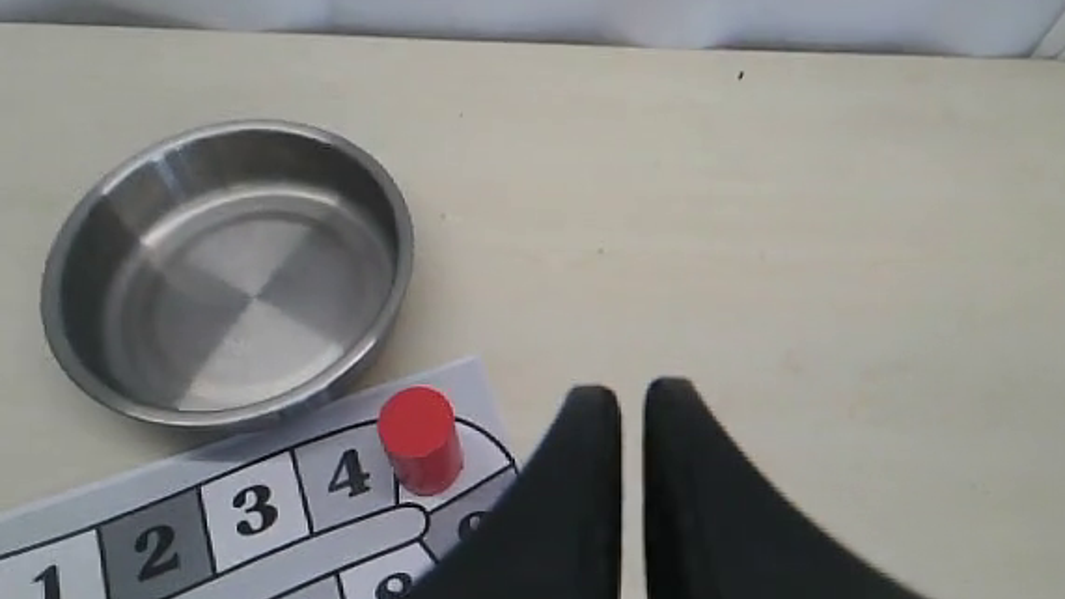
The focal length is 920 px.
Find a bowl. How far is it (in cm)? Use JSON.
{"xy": [226, 280], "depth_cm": 51.2}
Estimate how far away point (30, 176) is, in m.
0.546
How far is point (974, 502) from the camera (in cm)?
46.4
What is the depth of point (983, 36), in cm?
62.3
